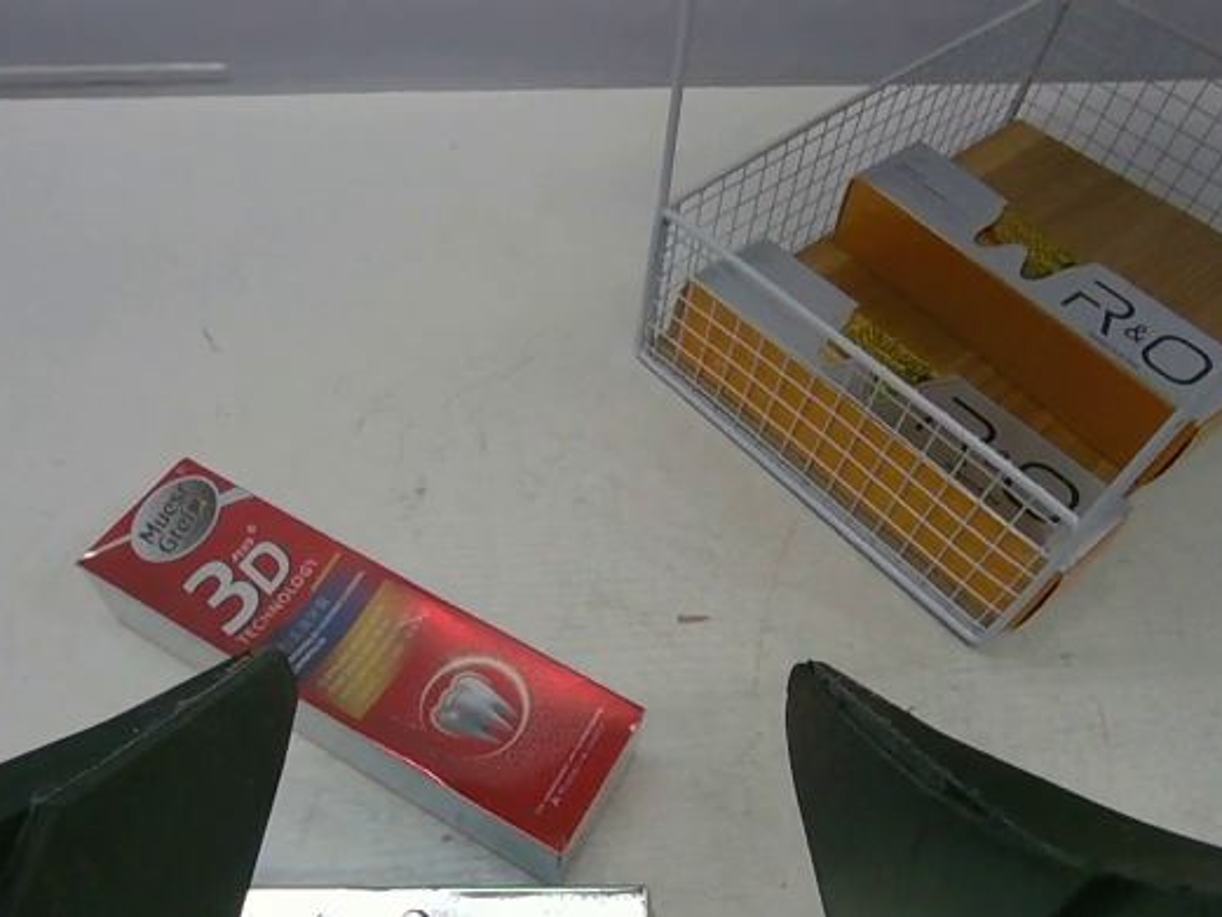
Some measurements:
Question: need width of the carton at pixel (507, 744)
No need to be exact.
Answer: 6 centimeters

